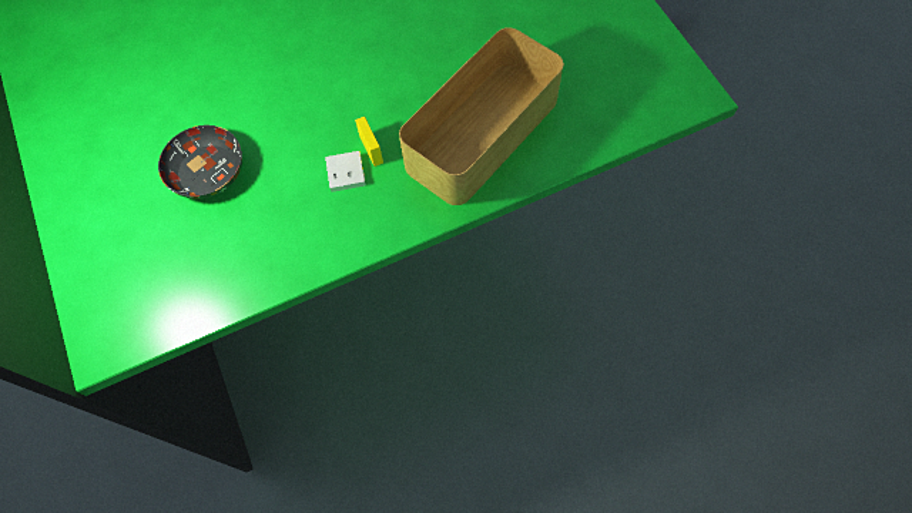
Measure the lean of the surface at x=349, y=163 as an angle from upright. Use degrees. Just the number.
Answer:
90
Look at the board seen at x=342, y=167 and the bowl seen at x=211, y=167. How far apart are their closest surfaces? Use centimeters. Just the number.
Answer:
13.9
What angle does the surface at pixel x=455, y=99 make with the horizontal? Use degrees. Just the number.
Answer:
89
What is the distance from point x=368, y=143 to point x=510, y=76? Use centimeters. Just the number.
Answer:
30.7
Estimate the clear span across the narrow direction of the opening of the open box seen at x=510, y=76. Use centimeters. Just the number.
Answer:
13.2
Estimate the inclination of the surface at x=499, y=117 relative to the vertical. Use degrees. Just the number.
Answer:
90
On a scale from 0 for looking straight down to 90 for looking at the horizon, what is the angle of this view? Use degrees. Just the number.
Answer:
24
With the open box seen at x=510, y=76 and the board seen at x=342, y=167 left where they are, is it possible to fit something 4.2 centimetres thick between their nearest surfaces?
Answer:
Yes
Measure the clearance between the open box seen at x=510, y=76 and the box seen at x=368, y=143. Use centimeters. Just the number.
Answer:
3.8
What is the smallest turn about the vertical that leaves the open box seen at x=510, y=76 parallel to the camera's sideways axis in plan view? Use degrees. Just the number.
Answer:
50
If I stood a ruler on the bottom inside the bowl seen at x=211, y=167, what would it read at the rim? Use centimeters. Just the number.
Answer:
3.3
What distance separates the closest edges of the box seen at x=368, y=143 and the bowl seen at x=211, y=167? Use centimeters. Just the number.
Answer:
19.9
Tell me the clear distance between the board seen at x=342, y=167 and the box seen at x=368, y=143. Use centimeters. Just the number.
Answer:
1.3
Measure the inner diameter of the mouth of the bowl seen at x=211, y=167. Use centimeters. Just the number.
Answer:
13.7
